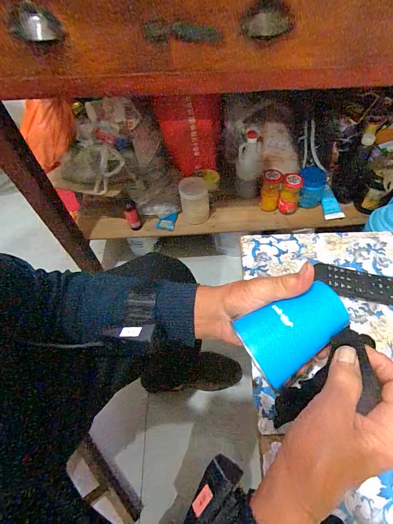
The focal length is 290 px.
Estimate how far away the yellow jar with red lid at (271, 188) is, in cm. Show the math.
Endpoints: (274, 169), (266, 212)
Physical span ~ 13.6 cm
Span in the image = sqrt((274 - 266)**2 + (212 - 169)**2) = 44 px
Distance from the camera = focal length * physical span / span in the image = 290 * 13.6 / 44 = 89.6 cm
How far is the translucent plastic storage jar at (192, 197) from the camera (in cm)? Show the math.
Endpoints: (191, 176), (199, 224)
Physical span ~ 14.3 cm
Span in the image = sqrt((199 - 191)**2 + (224 - 176)**2) = 49 px
Distance from the camera = focal length * physical span / span in the image = 290 * 14.3 / 49 = 84.6 cm
